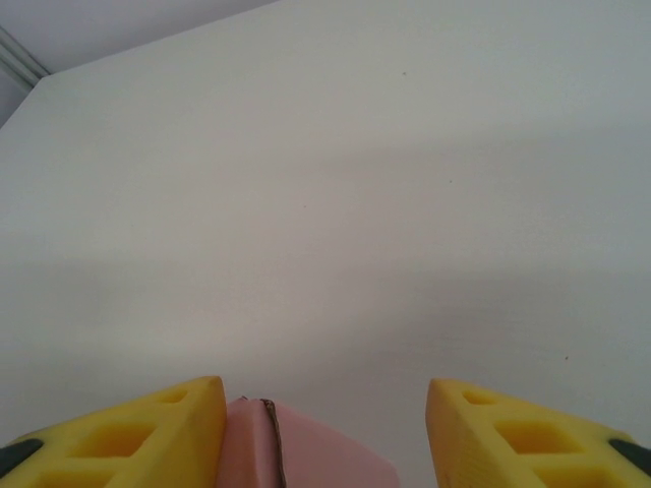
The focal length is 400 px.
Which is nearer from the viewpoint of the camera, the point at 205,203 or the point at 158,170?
the point at 205,203

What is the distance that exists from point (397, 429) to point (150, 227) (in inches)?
9.47

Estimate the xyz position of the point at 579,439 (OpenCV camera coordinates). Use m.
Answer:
(0.041, 0.032, 0.064)

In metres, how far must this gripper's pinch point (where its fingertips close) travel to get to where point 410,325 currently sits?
0.11

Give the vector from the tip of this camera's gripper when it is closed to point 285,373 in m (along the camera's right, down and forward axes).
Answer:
(-0.023, 0.031, 0.110)

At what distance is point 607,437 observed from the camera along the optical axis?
0.06m

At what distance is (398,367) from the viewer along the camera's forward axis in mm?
184

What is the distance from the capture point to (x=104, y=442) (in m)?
0.07

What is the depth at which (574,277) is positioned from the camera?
0.17 meters

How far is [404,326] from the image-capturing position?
0.19 m

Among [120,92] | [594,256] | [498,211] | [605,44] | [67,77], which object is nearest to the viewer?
[594,256]

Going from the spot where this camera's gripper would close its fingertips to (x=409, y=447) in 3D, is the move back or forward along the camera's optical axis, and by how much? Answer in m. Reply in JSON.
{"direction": "forward", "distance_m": 0.071}

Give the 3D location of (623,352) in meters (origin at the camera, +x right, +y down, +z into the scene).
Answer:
(0.116, 0.043, 0.154)

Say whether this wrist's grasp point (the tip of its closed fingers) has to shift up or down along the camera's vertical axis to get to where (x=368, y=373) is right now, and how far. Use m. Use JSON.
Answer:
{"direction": "down", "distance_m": 0.026}

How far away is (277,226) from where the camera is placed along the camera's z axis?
10.26 inches

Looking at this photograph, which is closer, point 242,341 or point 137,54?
point 242,341

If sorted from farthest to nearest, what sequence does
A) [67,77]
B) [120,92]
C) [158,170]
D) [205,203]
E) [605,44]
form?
[67,77], [120,92], [158,170], [205,203], [605,44]

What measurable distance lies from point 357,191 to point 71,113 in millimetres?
448

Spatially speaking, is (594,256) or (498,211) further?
(498,211)

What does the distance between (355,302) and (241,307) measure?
0.07 meters

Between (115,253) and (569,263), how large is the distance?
308mm

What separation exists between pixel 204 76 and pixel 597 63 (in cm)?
34.5

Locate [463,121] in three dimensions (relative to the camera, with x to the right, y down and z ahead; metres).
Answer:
(0.085, -0.076, 0.247)

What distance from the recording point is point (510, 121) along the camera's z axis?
0.23 metres

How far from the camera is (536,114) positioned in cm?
22.9

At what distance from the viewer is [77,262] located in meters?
0.33

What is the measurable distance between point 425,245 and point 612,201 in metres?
0.09
